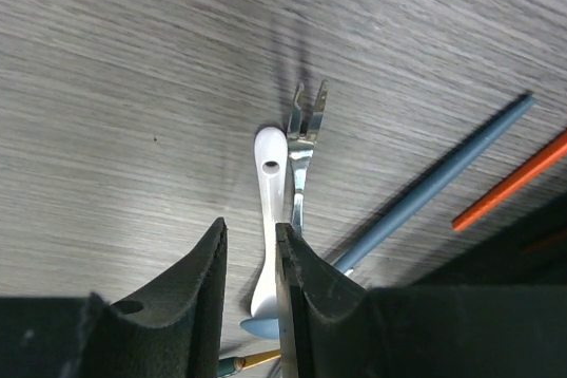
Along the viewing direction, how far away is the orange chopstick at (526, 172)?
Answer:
6 inches
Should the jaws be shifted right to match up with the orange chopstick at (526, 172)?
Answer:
yes
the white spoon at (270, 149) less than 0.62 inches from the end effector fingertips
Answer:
no
